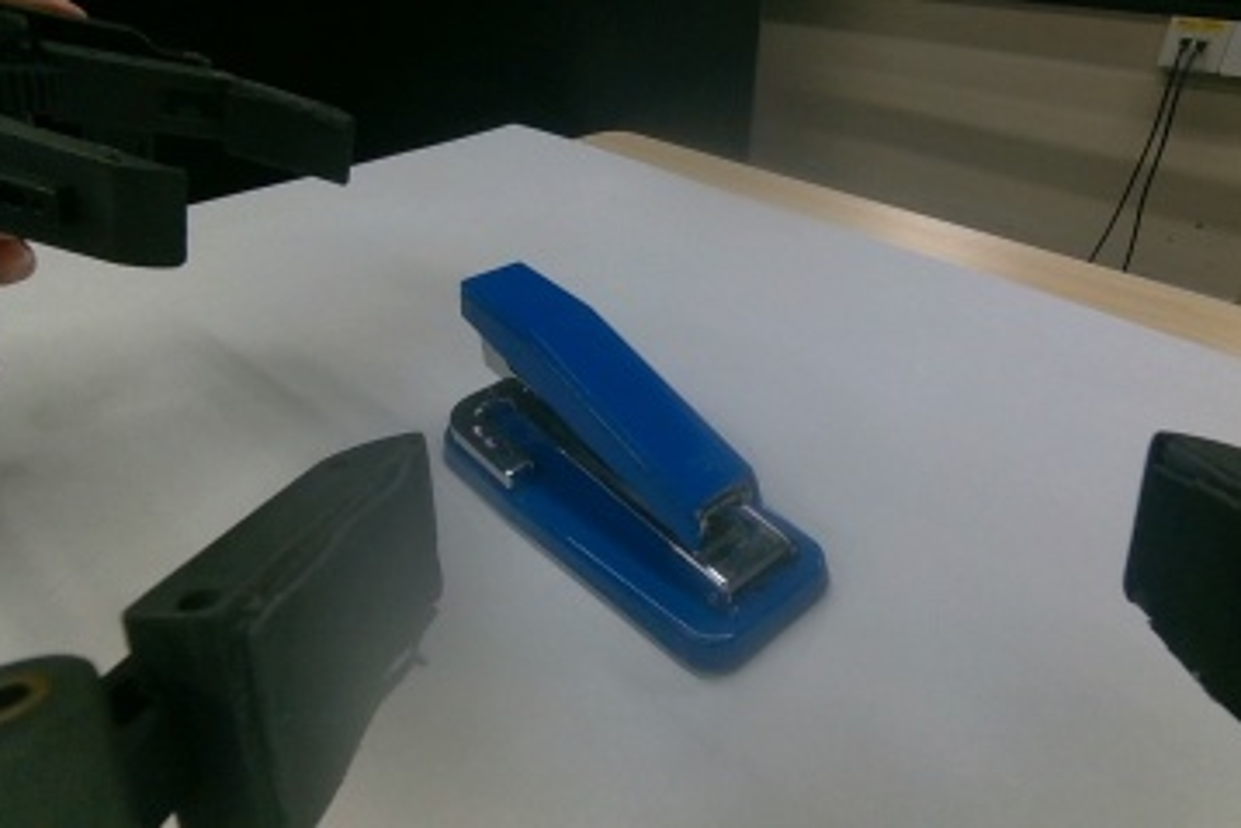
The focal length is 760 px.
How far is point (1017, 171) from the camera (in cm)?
137.8
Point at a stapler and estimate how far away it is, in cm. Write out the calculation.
Position in the image: (577, 441)
Edge pixels: (540, 542), (677, 400)
Size in pixels = sqrt((677 - 540)**2 + (542 - 400)**2) = 197 px
Real size ~ 5.7 cm
Distance from the camera = focal length * real size / size in pixels = 760 * 5.7 / 197 = 22.0 cm
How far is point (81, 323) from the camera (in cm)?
33.0
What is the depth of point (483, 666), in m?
0.186
